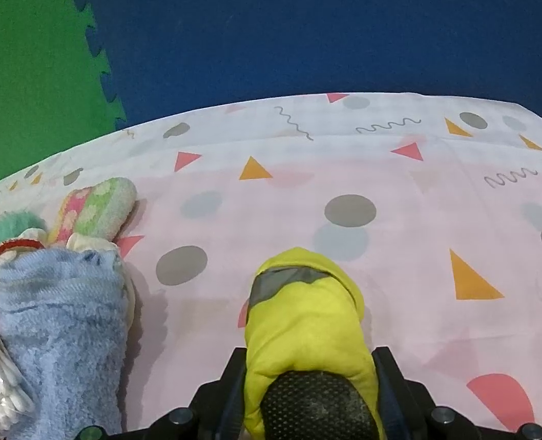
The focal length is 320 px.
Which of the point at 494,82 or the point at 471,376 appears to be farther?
the point at 494,82

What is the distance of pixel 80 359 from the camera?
0.324 feet

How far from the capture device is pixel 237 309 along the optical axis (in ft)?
0.473

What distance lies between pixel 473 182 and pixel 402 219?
0.076 m

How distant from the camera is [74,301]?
4.23 inches

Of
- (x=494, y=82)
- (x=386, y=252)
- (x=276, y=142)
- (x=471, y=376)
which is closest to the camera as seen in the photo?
(x=471, y=376)

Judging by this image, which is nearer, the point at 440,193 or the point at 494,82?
the point at 440,193

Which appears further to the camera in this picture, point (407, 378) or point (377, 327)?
point (377, 327)

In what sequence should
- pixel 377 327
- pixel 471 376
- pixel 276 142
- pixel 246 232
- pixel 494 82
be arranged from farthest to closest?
pixel 494 82
pixel 276 142
pixel 246 232
pixel 377 327
pixel 471 376

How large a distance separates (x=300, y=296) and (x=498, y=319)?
9.6 centimetres

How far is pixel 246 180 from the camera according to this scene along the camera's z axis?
227 millimetres

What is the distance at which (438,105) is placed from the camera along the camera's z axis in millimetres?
293

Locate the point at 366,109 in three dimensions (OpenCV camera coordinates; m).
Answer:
(0.092, -0.115, 0.295)

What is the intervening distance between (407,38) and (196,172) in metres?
0.269

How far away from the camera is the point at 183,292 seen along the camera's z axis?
0.158m

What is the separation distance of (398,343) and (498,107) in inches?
13.23

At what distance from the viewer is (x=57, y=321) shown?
10.1 cm

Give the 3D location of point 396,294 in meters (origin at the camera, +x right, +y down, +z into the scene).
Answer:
(0.058, 0.034, 0.134)

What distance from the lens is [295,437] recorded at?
0.076 meters

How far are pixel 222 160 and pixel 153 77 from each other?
199 millimetres

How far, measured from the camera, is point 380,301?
133mm

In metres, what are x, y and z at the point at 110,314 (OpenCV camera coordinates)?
(-0.067, 0.036, 0.114)

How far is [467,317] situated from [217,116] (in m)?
0.306
